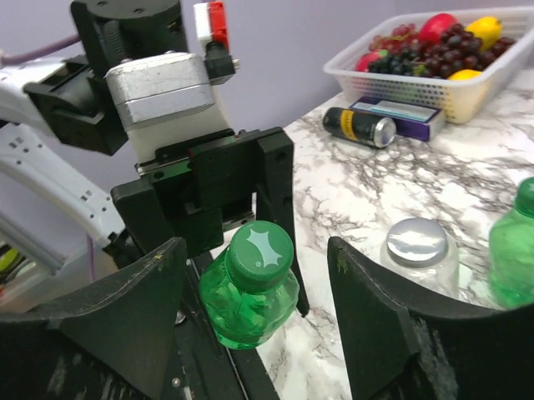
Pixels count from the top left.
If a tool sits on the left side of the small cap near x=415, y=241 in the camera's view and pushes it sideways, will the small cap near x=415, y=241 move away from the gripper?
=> yes
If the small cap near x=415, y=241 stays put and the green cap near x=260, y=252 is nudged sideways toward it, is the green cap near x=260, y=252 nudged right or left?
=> right
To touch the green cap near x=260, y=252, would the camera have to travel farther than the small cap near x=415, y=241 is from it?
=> no
